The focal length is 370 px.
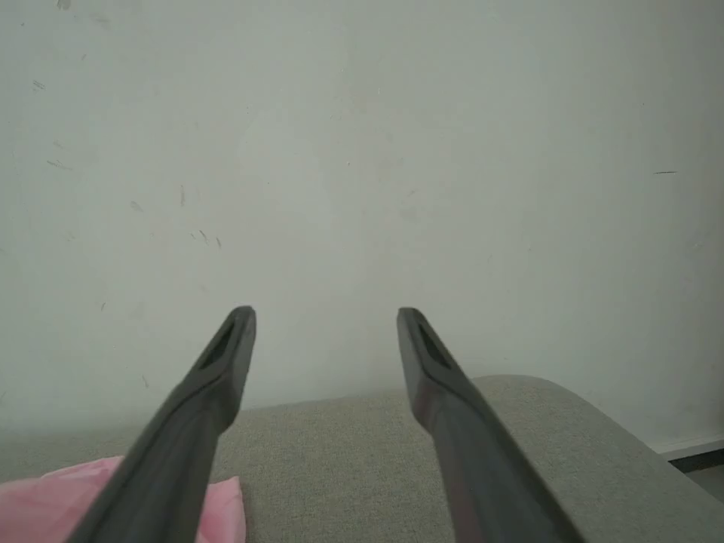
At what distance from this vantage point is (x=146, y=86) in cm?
42.5

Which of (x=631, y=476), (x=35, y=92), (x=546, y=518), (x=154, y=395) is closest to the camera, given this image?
(x=546, y=518)

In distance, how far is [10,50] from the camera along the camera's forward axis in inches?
15.23

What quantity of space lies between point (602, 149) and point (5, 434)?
39.48 inches

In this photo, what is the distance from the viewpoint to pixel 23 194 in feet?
1.425

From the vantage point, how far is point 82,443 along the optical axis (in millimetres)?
397

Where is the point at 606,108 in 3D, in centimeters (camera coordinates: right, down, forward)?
(33.1, -22.2, 52.6)

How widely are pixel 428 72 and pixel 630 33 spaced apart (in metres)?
0.276

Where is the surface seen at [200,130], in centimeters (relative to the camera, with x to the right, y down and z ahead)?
(-20.3, -17.9, 45.0)

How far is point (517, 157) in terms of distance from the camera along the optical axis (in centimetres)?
52.6

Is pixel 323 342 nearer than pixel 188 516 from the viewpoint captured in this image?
No

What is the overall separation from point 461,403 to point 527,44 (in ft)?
1.807

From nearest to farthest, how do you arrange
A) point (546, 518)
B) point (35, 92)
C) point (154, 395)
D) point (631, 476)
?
point (546, 518) → point (631, 476) → point (35, 92) → point (154, 395)

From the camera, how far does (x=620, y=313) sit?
0.628m

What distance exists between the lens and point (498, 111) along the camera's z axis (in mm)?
504

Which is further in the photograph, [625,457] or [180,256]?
[180,256]

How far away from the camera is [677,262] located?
24.32 inches

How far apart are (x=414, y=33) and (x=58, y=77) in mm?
436

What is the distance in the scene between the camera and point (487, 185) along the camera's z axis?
1.744 feet

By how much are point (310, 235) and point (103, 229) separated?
0.277 m

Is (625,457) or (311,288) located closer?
(625,457)

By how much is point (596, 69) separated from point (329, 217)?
40.4cm

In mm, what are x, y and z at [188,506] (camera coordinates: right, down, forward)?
(-30, 41, 62)
